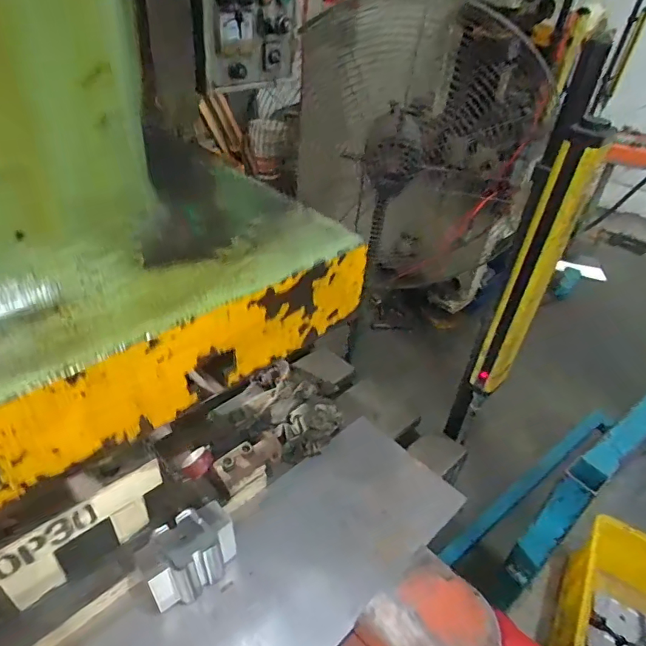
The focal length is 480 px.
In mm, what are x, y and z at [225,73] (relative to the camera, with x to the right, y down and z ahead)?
(-170, -433, 839)

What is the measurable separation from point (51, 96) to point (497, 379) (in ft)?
1.966

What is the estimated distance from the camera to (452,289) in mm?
2592

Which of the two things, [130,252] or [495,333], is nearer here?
[130,252]

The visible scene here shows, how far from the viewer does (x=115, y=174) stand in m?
0.311

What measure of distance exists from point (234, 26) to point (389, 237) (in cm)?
151.6

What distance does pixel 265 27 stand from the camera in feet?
2.799

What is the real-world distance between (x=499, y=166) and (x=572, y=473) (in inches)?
58.37

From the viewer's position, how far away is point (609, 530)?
2.706 ft

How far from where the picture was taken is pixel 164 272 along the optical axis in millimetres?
328

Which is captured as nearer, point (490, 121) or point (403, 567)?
point (403, 567)

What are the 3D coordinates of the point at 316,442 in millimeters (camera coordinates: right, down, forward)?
(-10, 176, 699)

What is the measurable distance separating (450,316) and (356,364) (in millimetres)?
522

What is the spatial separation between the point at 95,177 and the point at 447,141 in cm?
213.1

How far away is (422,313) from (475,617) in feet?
6.408

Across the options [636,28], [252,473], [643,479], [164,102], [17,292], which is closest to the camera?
[17,292]

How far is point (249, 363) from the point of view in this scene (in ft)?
1.183

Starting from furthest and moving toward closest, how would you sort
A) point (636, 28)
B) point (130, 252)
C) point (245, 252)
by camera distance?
point (636, 28) > point (245, 252) > point (130, 252)

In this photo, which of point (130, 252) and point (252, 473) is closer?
point (130, 252)

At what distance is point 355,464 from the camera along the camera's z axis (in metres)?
0.696

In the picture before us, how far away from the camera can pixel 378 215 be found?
4.352ft

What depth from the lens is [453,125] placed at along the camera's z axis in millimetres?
2119

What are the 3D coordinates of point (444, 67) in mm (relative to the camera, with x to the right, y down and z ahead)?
(464, -978, 1870)
